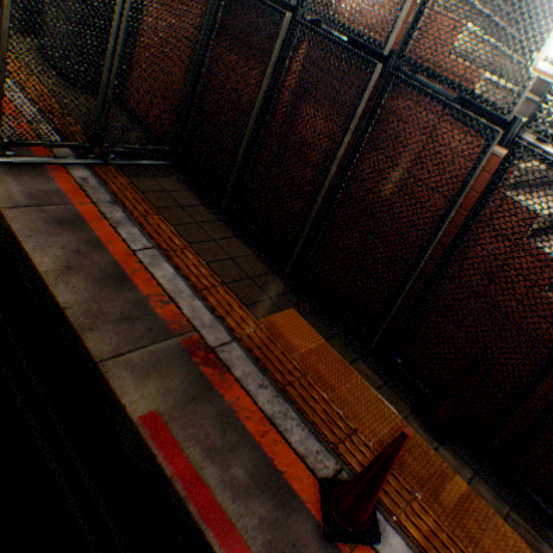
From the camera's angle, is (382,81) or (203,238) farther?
(203,238)

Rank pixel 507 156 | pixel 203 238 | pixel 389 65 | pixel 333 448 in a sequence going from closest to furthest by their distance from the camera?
1. pixel 507 156
2. pixel 333 448
3. pixel 389 65
4. pixel 203 238

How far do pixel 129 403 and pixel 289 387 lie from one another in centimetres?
122

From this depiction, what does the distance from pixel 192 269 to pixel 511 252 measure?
296cm

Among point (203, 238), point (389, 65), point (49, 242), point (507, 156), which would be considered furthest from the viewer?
point (203, 238)

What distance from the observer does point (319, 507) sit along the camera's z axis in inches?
123

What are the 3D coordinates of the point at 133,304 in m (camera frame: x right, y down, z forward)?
(-1.17, 0.21, 4.04)

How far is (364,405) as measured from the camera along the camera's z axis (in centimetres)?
395

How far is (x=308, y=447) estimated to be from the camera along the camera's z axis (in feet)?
11.3

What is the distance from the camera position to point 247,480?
3.13 meters

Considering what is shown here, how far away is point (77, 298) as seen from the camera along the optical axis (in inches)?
153

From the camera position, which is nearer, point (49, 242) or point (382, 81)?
point (382, 81)

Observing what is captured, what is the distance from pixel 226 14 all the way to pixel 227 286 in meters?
3.41

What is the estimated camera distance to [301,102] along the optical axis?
175 inches

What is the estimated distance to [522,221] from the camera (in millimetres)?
3135

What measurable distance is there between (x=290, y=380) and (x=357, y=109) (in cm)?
248

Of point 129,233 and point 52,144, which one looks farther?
point 52,144

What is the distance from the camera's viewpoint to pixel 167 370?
3.61 meters

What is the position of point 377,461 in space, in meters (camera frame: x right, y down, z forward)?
(0.64, 1.13, 2.84)

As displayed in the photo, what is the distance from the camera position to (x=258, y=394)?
12.1 feet

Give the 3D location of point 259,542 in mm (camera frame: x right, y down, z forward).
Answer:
(-72, 1546, 2853)

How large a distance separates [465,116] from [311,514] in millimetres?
3072

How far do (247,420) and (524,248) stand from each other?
244cm
